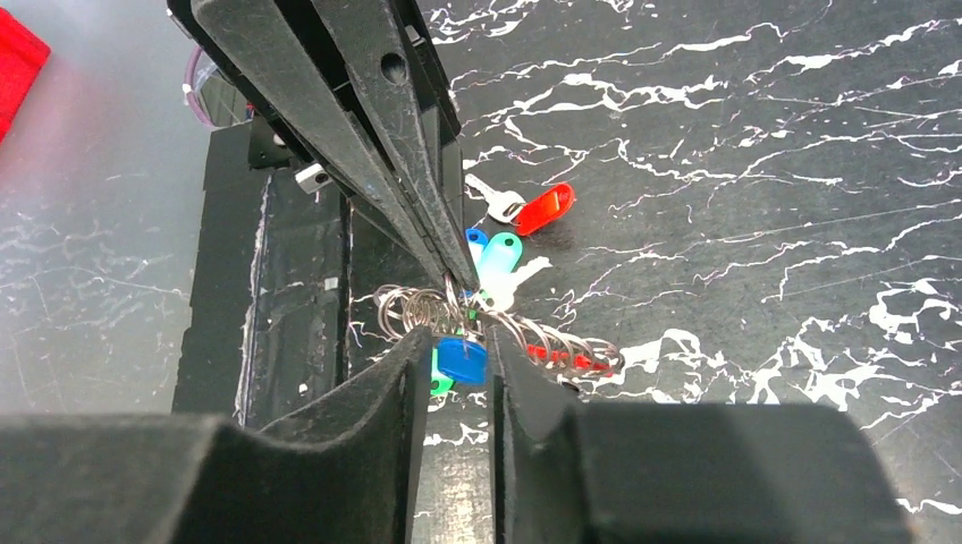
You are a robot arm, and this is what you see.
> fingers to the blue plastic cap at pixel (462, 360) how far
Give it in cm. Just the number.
4.6
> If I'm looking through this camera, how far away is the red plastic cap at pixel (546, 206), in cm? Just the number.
31.4
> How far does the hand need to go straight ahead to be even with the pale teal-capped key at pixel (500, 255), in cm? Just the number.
13.7
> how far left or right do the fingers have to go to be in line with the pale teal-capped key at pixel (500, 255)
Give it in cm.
2.2 to the right
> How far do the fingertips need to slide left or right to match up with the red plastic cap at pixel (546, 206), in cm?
5.1 to the right
